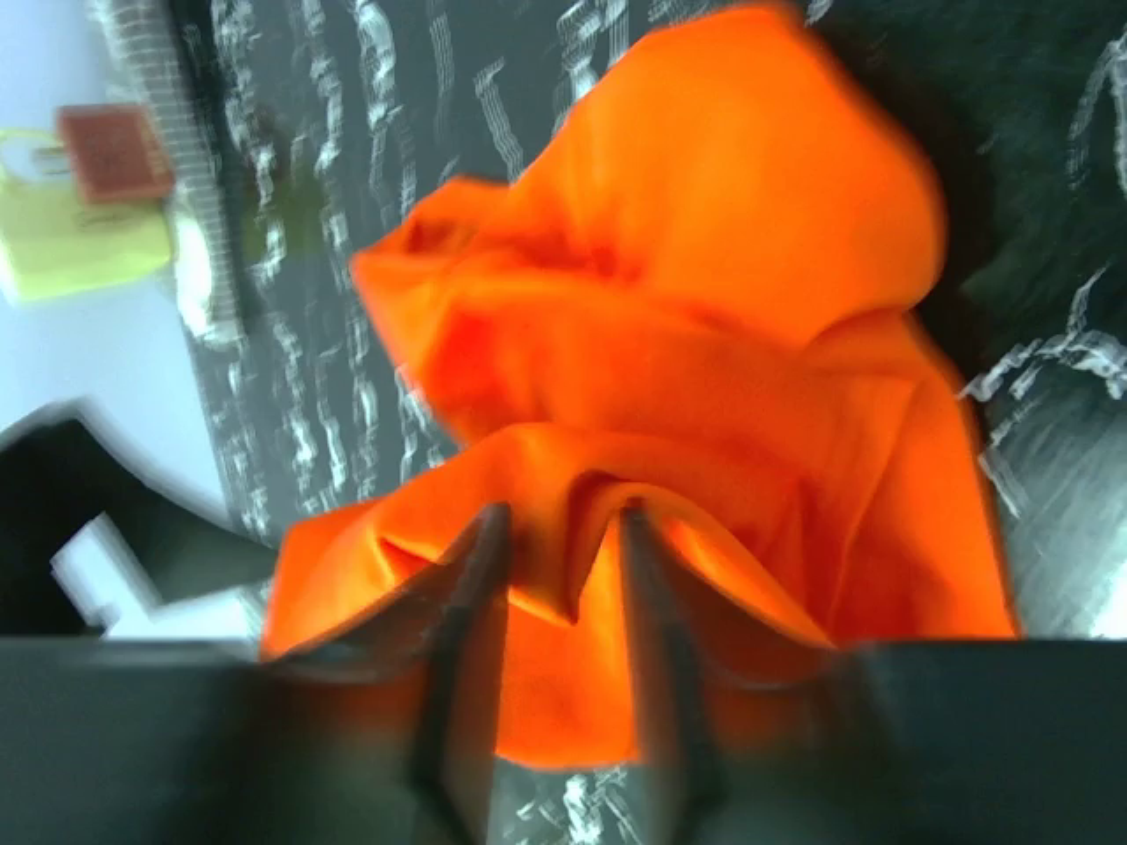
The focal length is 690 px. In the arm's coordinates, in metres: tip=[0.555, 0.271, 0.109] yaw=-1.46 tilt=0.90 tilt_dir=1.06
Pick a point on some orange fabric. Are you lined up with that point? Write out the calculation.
Orange fabric: pixel (666, 324)
Where the gripper would land, going straight down: (562, 519)
Error right in the image ≈ -0.017 m, ignoring height (the point only appears right of the landing spot because of the viewpoint)
Error up in the image ≈ 0.029 m
Image right, in the arm's axes = (cos(yaw), sin(yaw)) = (cos(-1.46), sin(-1.46)) = (0.111, -0.994)
Image up, in the arm's axes = (-sin(yaw), cos(yaw)) = (0.994, 0.111)
Move = error right * image right + error up * image up = -0.017 * (0.111, -0.994) + 0.029 * (0.994, 0.111) = (0.027, 0.020) m
Goal = tip + move = (0.555, 0.271) + (0.027, 0.020) = (0.582, 0.291) m
Length of the move = sqrt(0.027^2 + 0.020^2) = 0.034 m
Lined up (within 0.02 m)? 0.034 >= 0.02, so no
